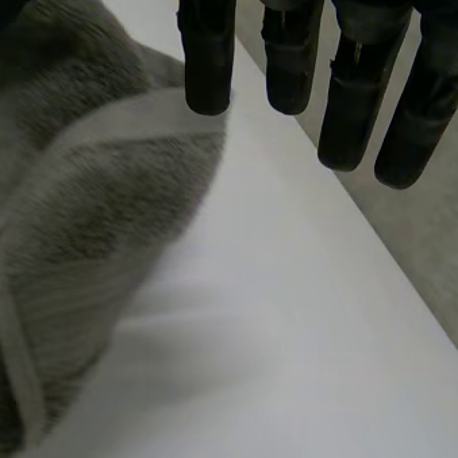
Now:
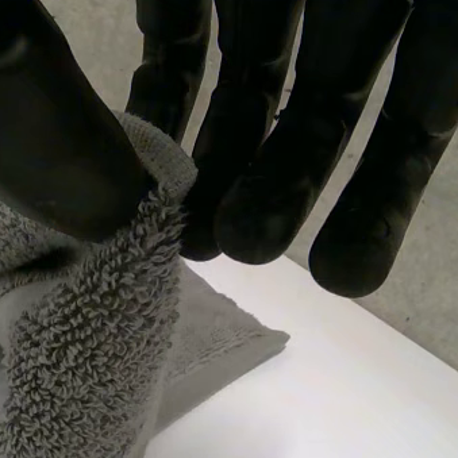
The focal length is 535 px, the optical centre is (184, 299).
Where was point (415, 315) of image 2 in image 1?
out of view
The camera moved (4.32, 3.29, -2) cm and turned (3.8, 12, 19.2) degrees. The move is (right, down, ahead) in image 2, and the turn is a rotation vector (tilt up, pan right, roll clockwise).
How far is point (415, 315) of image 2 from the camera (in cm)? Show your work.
In image 1: out of view, so can't triangulate
Depth by eye: about 61.0 cm
